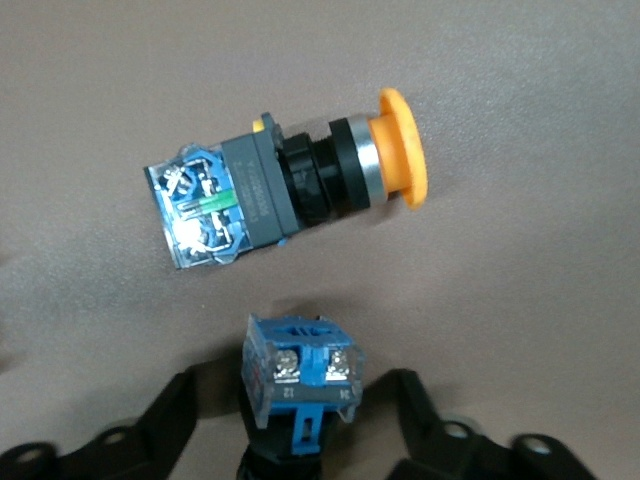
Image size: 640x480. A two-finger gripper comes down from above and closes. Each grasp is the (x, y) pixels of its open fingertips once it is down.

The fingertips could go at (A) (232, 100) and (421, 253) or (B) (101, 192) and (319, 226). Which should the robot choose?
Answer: A

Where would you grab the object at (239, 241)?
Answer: [[262, 92], [314, 260]]

